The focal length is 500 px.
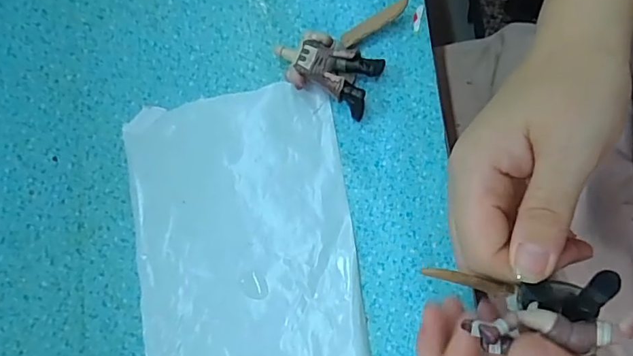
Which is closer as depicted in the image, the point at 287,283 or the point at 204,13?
the point at 287,283

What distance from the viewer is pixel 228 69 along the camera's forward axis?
1.003 ft

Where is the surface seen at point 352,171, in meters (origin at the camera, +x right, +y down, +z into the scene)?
(0.022, -0.003, 0.284)

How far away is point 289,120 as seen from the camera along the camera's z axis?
29.4 centimetres

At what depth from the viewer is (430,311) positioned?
0.722 ft

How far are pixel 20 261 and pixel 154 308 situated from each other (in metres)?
0.08

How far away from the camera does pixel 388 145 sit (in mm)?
286

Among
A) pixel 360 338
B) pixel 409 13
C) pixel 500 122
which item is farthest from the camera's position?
pixel 409 13

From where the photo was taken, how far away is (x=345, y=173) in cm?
28.4

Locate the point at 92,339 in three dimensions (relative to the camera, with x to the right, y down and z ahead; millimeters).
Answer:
(-119, 87, 282)

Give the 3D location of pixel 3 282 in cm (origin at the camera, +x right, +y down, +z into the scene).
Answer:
(-17.0, 5.8, 29.4)

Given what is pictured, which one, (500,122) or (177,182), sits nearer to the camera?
(500,122)

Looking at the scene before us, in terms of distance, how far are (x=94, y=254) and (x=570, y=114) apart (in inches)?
10.00

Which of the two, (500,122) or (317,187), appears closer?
(500,122)

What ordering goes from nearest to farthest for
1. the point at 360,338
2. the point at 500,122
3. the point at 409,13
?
the point at 500,122 < the point at 360,338 < the point at 409,13

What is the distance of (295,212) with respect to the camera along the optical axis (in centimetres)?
28.3

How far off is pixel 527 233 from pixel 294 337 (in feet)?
0.46

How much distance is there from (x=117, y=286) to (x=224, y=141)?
0.324 ft

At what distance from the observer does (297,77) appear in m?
0.28

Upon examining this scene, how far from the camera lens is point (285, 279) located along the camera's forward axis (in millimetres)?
276

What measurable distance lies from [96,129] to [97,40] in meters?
0.06

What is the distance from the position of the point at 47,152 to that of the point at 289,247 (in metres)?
0.15

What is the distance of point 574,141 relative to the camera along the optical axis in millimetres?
174
